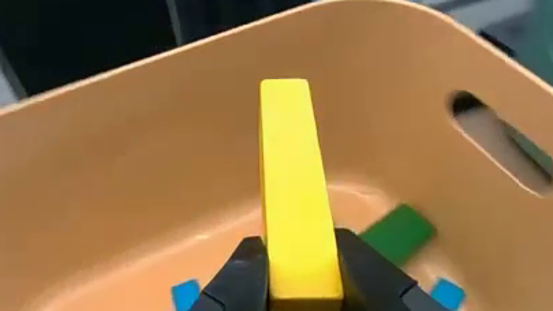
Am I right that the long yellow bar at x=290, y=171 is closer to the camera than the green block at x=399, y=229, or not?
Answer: Yep.
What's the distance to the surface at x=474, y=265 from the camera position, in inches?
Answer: 9.1
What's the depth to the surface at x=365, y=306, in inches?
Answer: 2.7
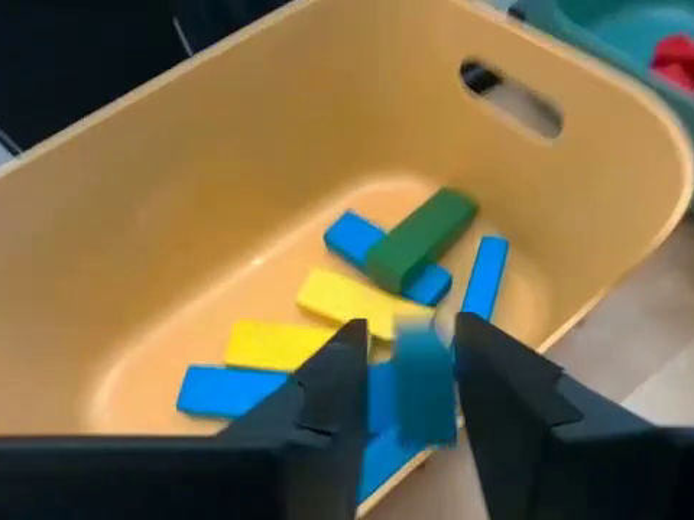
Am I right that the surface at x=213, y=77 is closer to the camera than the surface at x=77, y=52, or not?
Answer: Yep.
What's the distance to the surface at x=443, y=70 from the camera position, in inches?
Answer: 9.0
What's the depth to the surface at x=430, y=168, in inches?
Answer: 11.1
